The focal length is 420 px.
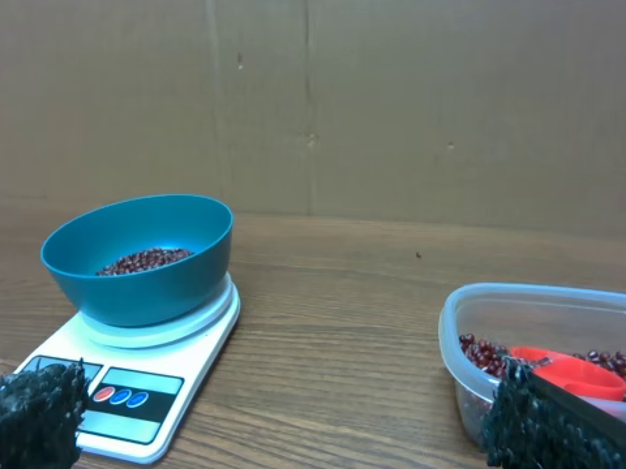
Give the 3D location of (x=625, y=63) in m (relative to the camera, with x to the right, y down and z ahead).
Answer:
(0.350, -0.192, 0.485)

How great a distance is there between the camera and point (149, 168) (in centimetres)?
68.9

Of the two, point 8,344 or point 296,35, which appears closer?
point 8,344

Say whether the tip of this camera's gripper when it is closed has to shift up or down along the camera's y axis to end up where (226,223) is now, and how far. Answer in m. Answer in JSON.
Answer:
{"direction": "up", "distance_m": 0.045}

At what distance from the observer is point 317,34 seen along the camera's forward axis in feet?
1.80

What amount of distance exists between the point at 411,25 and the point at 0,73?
26.22 inches

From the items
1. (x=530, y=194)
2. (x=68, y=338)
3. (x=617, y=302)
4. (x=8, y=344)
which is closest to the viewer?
(x=617, y=302)

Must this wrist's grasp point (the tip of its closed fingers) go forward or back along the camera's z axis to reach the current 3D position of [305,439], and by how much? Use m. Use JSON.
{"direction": "forward", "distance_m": 0.200}

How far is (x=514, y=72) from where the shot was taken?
0.52 metres

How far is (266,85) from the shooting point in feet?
1.93

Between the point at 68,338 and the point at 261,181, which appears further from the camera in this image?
the point at 261,181

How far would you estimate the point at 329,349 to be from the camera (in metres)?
0.38

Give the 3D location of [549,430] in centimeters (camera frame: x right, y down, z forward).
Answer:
(4.3, 3.6, 7.9)

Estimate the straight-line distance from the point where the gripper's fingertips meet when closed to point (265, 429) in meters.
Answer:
0.24

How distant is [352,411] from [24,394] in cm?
27.8

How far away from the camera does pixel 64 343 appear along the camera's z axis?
35.9cm

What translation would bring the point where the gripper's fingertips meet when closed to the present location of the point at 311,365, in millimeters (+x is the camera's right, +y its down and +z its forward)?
(3, 77, 267)

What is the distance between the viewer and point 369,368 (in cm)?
35.7

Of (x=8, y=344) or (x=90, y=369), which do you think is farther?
(x=8, y=344)

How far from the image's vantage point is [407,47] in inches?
20.89

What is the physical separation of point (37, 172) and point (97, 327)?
548 millimetres

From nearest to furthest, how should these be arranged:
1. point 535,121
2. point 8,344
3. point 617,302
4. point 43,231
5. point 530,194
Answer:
point 617,302
point 8,344
point 535,121
point 530,194
point 43,231

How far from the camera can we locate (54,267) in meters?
0.35

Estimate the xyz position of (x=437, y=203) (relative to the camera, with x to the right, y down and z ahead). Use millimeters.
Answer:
(174, -43, 602)

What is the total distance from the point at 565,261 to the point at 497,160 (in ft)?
0.49

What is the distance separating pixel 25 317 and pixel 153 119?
0.35m

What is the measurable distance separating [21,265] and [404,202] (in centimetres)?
52.7
